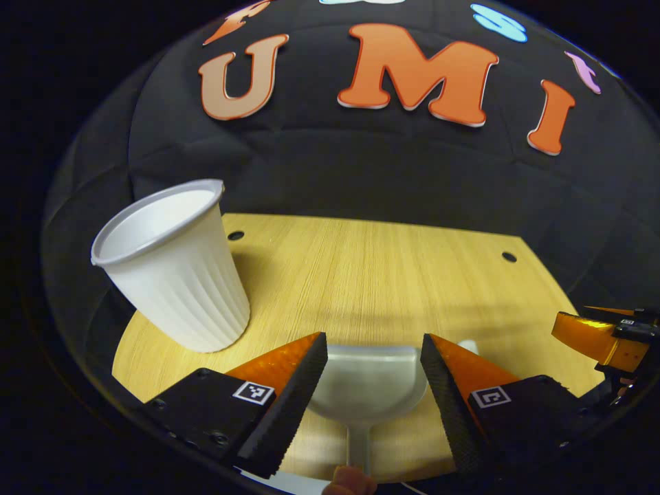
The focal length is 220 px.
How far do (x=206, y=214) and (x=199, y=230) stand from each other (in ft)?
0.055

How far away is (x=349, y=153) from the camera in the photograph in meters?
0.370

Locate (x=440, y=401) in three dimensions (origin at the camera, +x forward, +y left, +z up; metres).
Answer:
(0.074, -0.050, -0.088)

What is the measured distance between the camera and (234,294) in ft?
0.758

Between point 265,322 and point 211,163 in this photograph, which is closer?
point 265,322

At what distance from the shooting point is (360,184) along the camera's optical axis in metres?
0.418

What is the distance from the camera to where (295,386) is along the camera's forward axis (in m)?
0.080

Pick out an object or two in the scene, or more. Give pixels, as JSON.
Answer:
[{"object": "wooden desktop", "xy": [379, 275]}]

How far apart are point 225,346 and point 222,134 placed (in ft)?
1.350

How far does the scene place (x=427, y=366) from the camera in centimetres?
10.8

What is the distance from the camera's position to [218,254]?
19.5 centimetres

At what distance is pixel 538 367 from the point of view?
153 mm

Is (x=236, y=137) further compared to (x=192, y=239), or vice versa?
(x=236, y=137)

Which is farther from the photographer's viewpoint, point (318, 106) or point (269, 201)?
point (269, 201)

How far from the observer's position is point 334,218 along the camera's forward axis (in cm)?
49.0

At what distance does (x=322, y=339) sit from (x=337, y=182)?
0.361m

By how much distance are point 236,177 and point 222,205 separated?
10.1 cm

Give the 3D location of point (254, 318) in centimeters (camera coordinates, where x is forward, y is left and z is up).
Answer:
(27.2, 10.7, -10.6)
